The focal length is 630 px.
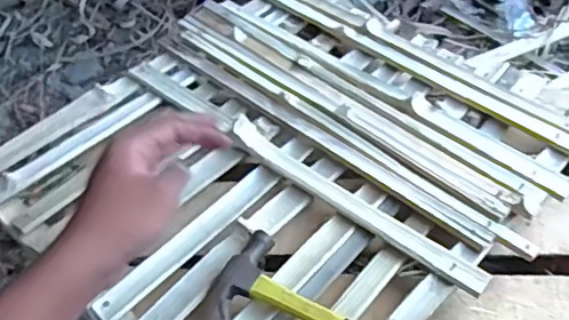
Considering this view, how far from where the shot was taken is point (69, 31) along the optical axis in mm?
1305

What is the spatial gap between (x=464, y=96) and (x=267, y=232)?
0.903 feet

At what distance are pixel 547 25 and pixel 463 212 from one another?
717mm

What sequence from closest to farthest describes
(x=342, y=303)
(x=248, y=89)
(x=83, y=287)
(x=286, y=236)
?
(x=83, y=287), (x=342, y=303), (x=286, y=236), (x=248, y=89)

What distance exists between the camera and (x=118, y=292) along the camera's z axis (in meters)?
0.606

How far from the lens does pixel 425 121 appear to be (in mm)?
675

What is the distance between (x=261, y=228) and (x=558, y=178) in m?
0.294

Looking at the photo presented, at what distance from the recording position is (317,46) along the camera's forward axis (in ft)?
2.667

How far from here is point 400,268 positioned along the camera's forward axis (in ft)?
1.938

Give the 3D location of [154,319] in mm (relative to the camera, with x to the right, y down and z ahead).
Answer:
(-118, 146, 581)

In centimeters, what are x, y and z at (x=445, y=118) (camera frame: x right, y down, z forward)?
(17.3, -4.4, 67.5)

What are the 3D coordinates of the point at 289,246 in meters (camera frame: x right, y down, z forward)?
(0.006, 0.089, 0.644)

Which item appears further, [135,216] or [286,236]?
[286,236]

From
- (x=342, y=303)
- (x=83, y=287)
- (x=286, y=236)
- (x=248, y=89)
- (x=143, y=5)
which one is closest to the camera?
(x=83, y=287)

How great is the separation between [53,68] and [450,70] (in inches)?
32.58

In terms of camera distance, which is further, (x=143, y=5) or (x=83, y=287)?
(x=143, y=5)

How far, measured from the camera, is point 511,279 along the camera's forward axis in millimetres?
583

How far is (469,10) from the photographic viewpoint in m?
1.225

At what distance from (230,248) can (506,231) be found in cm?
26.4

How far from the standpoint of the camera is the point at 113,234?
43.3 centimetres

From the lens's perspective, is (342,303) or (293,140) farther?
(293,140)

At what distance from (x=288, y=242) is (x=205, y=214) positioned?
3.57 inches

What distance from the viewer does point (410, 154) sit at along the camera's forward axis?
25.86 inches
